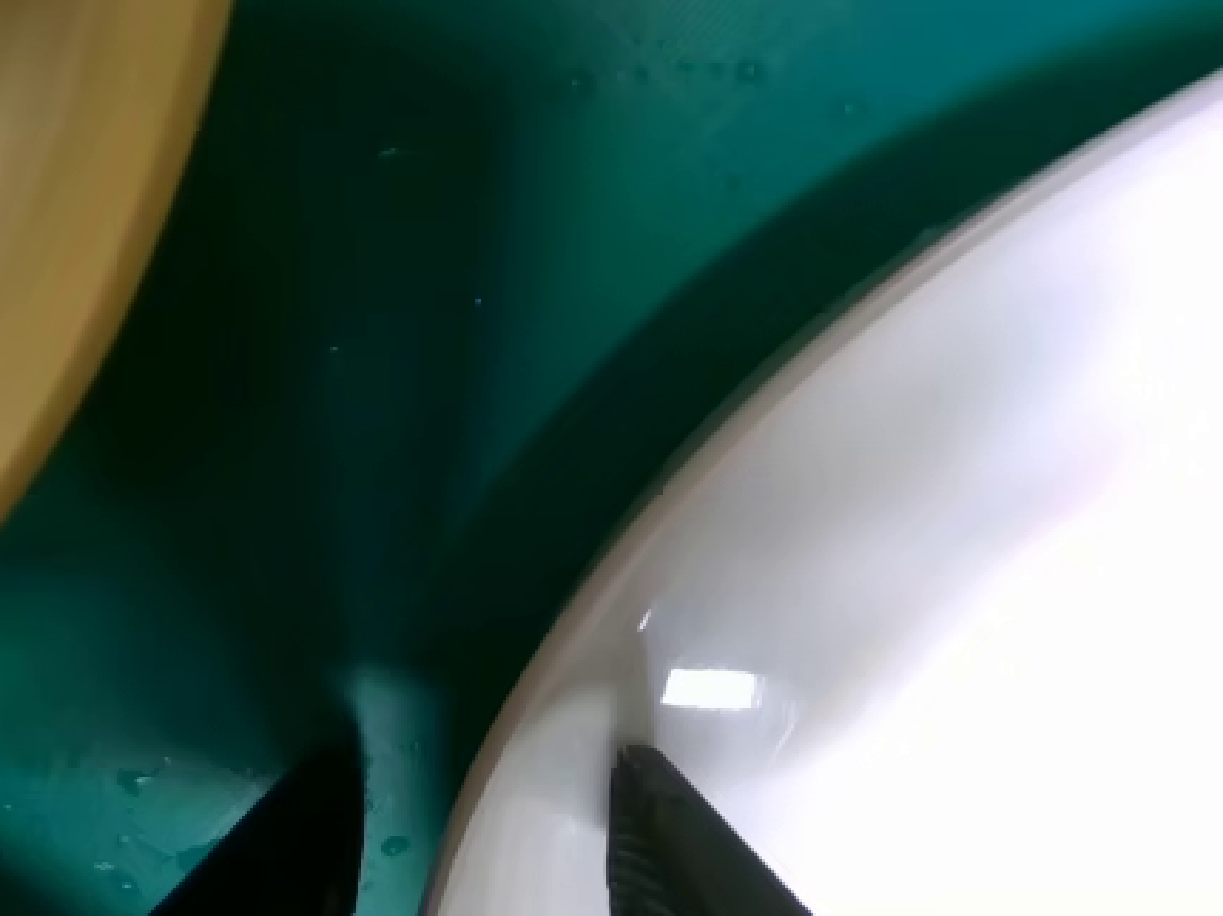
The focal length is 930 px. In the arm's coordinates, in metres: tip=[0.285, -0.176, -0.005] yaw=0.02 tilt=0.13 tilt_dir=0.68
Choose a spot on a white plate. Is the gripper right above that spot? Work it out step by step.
White plate: pixel (976, 618)
Spot straight below the gripper: (476, 790)
Gap right in the image ≈ 0.047 m
Gap up in the image ≈ 0.020 m
Image right, in the arm's axes = (cos(yaw), sin(yaw)) = (cos(0.02), sin(0.02)) = (1.000, 0.020)
Image up, in the arm's axes = (-sin(yaw), cos(yaw)) = (-0.020, 1.000)
Move = gap right × image right + gap up × image up = 0.047 × (1.000, 0.020) + 0.020 × (-0.020, 1.000) = (0.047, 0.021) m
Target = tip + move = (0.285, -0.176) + (0.047, 0.021) = (0.332, -0.155) m
Length of the move = √(0.047² + 0.021²) = 0.051 m
Lined up (within 0.02 m)? 0.051 ≥ 0.02, so no
